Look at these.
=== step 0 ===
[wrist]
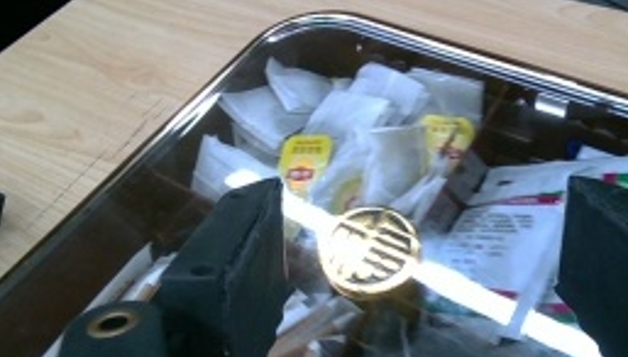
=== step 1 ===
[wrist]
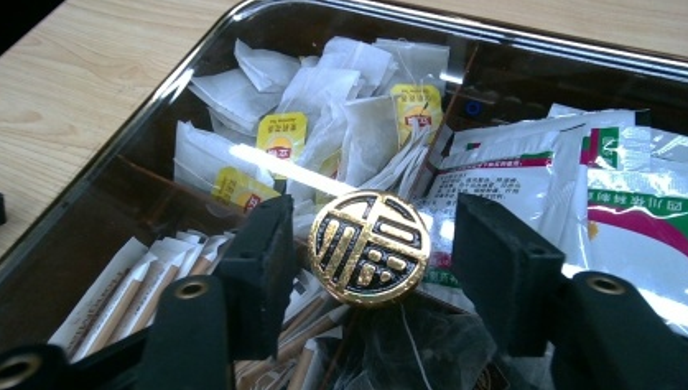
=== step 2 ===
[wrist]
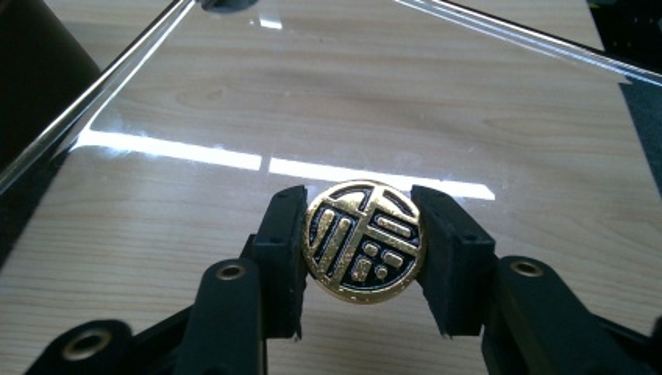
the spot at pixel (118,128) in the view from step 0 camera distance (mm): 352
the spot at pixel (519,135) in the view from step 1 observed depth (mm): 164
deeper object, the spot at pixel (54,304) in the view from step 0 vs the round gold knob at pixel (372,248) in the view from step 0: spot at pixel (54,304) in the view from step 0
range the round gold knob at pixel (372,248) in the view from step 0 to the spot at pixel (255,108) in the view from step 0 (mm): 123
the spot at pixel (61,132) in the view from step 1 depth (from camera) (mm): 248
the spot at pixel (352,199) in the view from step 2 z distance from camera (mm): 90
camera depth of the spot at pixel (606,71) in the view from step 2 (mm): 204
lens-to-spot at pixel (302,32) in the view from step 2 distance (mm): 227
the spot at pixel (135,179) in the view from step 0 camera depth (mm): 245
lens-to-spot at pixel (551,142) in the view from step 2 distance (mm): 183
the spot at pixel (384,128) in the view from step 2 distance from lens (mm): 190
